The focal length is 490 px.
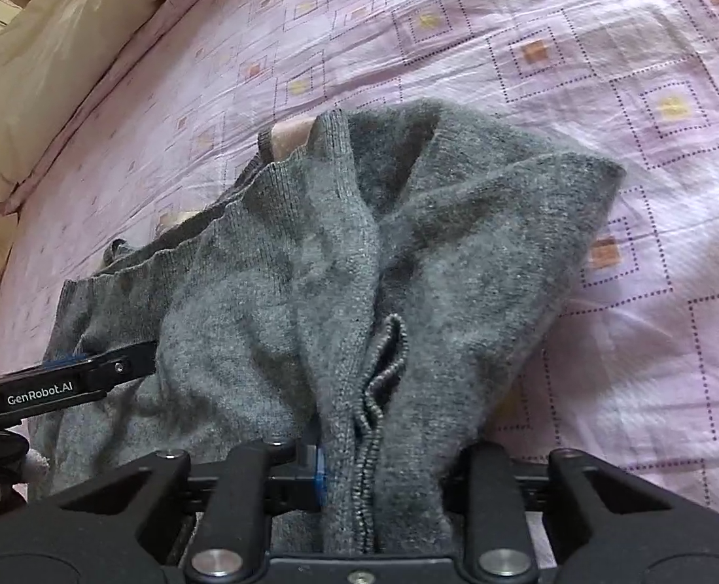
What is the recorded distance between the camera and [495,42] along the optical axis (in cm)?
18.5

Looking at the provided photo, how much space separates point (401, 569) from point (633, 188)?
0.135 m

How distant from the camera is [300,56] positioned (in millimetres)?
268

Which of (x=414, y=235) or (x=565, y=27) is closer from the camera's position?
(x=414, y=235)

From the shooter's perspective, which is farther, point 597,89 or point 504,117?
point 504,117

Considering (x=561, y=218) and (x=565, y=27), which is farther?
(x=565, y=27)

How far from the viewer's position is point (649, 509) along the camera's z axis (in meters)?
0.066

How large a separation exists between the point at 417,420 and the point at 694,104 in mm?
137

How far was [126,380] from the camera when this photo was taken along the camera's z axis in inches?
9.24

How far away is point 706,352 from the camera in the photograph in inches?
4.41

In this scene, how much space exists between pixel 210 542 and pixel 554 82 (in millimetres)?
181

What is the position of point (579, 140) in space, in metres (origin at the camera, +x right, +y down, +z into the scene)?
(0.076, -0.053, 0.153)

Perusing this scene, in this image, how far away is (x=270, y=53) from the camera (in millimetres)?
295

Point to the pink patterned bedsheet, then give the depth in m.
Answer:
(686, 108), 0.129 m

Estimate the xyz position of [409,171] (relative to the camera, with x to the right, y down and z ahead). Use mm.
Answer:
(17, -42, 168)

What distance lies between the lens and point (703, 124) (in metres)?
0.124

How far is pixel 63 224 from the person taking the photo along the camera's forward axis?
492mm

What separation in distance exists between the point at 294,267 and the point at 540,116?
0.368 ft

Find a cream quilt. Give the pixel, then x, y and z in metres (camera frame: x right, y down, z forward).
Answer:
(32, 75), at (-0.490, -0.329, 0.561)

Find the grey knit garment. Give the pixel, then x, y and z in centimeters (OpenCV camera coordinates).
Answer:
(359, 245), at (0.0, -1.4, 14.6)
